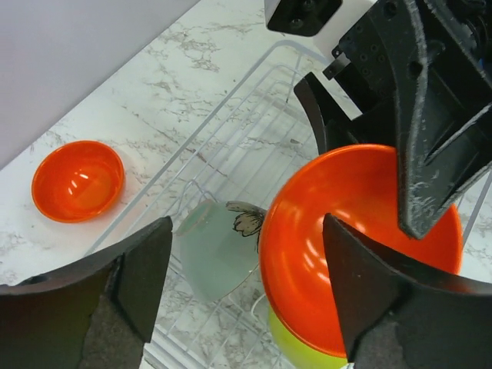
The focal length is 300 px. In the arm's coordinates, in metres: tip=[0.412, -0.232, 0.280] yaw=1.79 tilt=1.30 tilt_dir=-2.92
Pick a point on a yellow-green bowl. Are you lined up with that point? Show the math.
Yellow-green bowl: at (300, 354)
Going straight down, the gripper lands at: (248, 268)
Gap right in the picture ≈ 0.047 m
Gap up in the picture ≈ -0.072 m
Picture right, in the arm's axes = (cos(yaw), sin(yaw)) = (cos(1.79), sin(1.79)) = (-0.217, 0.976)
Picture up, in the arm's axes = (-sin(yaw), cos(yaw)) = (-0.976, -0.217)
Move = gap right × picture right + gap up × picture up = 0.047 × (-0.217, 0.976) + (-0.072) × (-0.976, -0.217) = (0.060, 0.061) m
New position = tip + move = (0.412, -0.232) + (0.060, 0.061) = (0.472, -0.171) m
Length of the move = √(0.060² + 0.061²) = 0.086 m
Lined up (within 0.02 m)? 0.086 ≥ 0.02, so no
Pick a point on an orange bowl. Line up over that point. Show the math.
Orange bowl: at (79, 180)
Going straight down, the gripper lands at: (248, 268)
Gap right in the picture ≈ -0.228 m
Gap up in the picture ≈ 0.129 m
Picture right, in the arm's axes = (cos(yaw), sin(yaw)) = (cos(1.79), sin(1.79)) = (-0.217, 0.976)
Picture up, in the arm's axes = (-sin(yaw), cos(yaw)) = (-0.976, -0.217)
Move = gap right × picture right + gap up × picture up = -0.228 × (-0.217, 0.976) + 0.129 × (-0.976, -0.217) = (-0.076, -0.251) m
New position = tip + move = (0.412, -0.232) + (-0.076, -0.251) = (0.336, -0.483) m
Length of the move = √((-0.076)² + (-0.251)²) = 0.262 m
Already lined up (within 0.02 m)? 0.262 ≥ 0.02, so no
